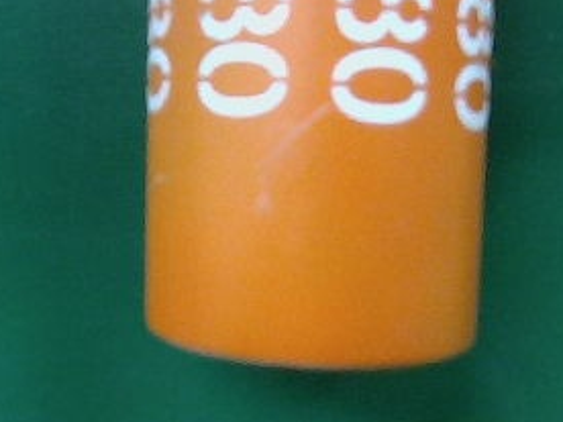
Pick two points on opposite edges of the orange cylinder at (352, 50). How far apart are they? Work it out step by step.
True span: about 4.4 cm
Edge pixels: (150, 46), (490, 53)
Span in the image = sqrt((490 - 150)^2 + (53 - 46)^2) = 340 px
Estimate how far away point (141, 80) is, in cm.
15.1
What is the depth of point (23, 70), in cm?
15.3
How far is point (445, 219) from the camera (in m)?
0.120
